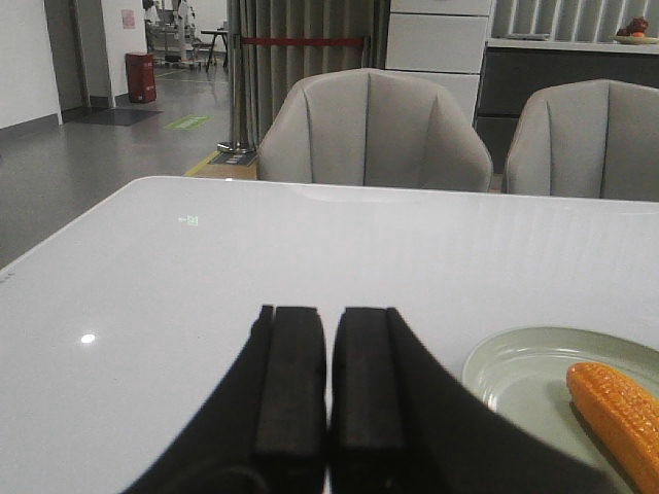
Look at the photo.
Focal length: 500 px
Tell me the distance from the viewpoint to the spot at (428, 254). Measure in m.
The depth is 0.627 m.
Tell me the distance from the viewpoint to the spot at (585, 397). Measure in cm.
Its depth is about 34.2 cm.
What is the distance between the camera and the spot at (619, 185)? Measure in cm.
Around 112.3 cm.
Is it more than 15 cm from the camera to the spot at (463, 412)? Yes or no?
No
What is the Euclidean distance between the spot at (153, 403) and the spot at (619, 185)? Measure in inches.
It's about 43.1 in.
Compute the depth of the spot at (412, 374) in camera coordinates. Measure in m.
Depth: 0.085 m.
